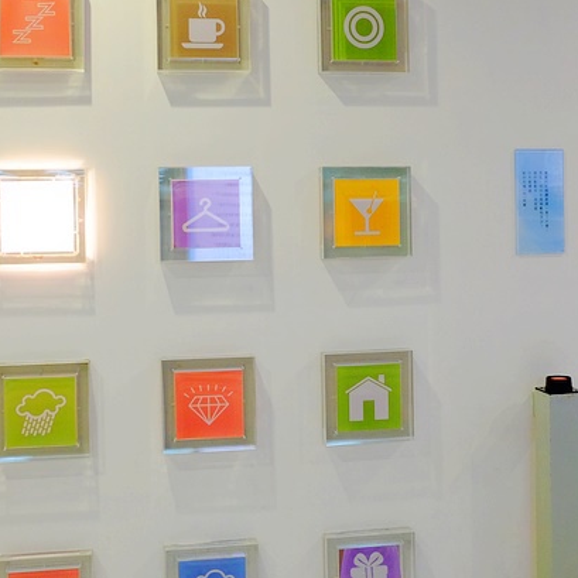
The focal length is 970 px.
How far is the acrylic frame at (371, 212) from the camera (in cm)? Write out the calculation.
Endpoints: (366, 167), (366, 257)
Actual size ≈ 24.0 cm
Size in pixels = 257 - 167 = 90 px
Depth = focal length · actual size / size in pixels = 970 · 24.0 / 90 = 258.7 cm
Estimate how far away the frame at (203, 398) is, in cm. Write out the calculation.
Endpoints: (163, 404), (255, 404)
Actual size ≈ 21.2 cm
Size in pixels = 255 - 163 = 92 px
Depth = focal length · actual size / size in pixels = 970 · 21.2 / 92 = 223.5 cm
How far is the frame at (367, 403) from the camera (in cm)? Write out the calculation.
Endpoints: (367, 352), (367, 440)
Actual size ≈ 20.9 cm
Size in pixels = 440 - 352 = 88 px
Depth = focal length · actual size / size in pixels = 970 · 20.9 / 88 = 230.4 cm
